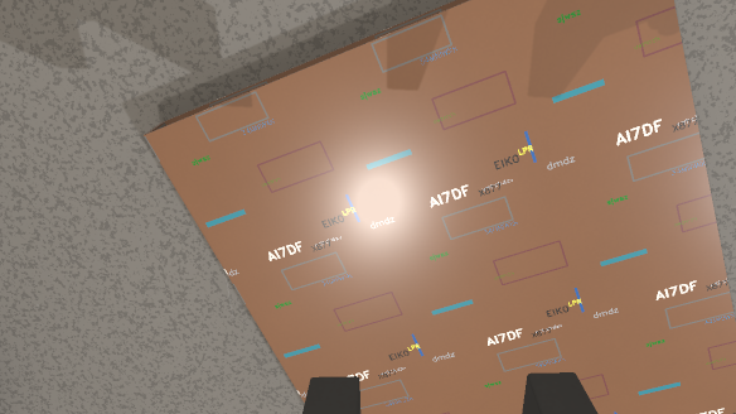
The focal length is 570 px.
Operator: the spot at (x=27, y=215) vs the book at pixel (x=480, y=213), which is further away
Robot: the spot at (x=27, y=215)
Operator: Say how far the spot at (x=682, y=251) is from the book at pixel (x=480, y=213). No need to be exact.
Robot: 6 cm
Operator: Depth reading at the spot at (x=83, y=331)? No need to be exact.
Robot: 21 cm
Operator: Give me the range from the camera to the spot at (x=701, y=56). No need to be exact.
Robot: 15 cm
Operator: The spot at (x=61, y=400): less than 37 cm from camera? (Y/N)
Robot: Y
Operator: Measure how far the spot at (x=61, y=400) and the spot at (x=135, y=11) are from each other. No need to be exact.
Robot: 16 cm
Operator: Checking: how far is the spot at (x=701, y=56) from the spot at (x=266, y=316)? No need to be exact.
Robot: 15 cm
